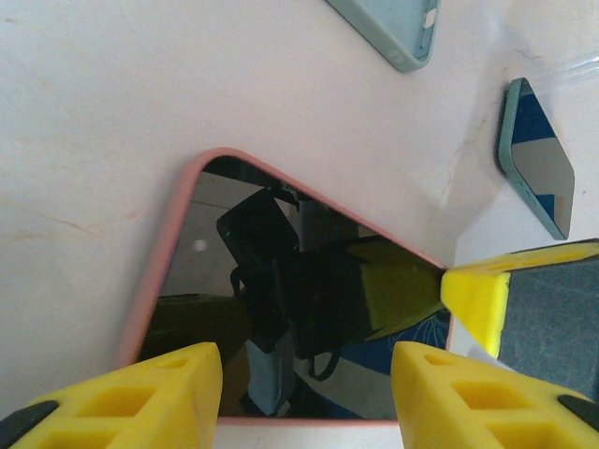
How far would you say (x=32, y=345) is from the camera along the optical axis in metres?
0.082

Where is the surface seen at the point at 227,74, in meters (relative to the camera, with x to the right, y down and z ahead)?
(-0.023, -0.047, 0.116)

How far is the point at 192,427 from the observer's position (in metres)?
0.073

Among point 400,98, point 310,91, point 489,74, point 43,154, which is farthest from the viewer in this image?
point 489,74

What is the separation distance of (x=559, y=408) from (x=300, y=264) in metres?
0.081

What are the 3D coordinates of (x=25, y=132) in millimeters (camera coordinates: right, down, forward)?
(-62, -21, 83)

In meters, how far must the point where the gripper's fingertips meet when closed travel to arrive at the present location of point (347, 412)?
0.065

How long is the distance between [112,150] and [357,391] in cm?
12.2

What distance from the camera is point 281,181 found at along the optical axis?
12.3cm

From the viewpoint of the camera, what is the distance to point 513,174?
245 mm

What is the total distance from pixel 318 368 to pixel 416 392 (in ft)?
0.201

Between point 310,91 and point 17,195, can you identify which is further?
point 310,91

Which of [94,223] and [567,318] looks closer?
[94,223]

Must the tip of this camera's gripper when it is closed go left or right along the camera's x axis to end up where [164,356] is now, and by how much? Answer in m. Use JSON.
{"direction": "left", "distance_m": 0.032}

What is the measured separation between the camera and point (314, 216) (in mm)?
131

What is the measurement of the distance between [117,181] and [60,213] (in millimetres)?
15

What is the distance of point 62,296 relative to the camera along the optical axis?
0.086 m

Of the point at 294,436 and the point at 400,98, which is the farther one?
the point at 400,98

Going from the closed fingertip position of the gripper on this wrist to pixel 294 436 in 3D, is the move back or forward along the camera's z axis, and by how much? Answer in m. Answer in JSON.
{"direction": "forward", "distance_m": 0.035}

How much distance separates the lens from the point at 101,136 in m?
0.093

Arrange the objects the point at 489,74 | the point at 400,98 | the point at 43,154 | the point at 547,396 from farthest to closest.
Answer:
the point at 489,74 → the point at 400,98 → the point at 43,154 → the point at 547,396

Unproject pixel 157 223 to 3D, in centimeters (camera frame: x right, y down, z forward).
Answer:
(-3.9, 0.0, 10.1)

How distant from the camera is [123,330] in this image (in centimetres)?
9.4

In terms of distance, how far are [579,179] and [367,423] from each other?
0.365 metres

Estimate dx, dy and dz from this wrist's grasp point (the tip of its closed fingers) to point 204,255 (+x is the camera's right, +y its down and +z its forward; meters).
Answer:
(-0.029, -0.026, 0.013)

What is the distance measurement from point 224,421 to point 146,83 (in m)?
0.099

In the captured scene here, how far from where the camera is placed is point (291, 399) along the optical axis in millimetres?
124
